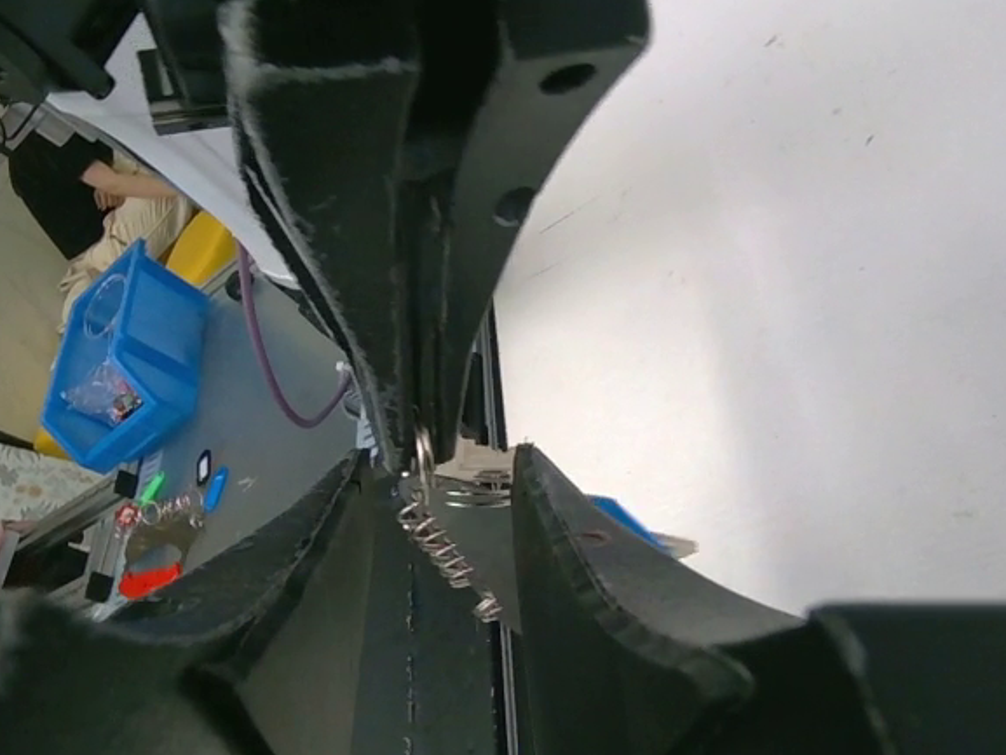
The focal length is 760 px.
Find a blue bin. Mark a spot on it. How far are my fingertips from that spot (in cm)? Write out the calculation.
Where the fingertips would meet: pixel (442, 463), depth ~ 14.9 cm
Blue bin: pixel (136, 321), depth ~ 85.2 cm
Forward = object depth - fingertip depth = 85.2 - 14.9 = 70.3 cm
Right of the fingertips ~ -35.3 cm
Down from the fingertips ~ -7.6 cm
Total distance = sqrt(forward**2 + right**2 + down**2) = sqrt(70.3**2 + (-35.3)**2 + (-7.6)**2) = 79.0 cm
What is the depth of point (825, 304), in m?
0.403
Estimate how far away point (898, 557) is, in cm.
32.5
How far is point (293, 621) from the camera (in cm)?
7.0
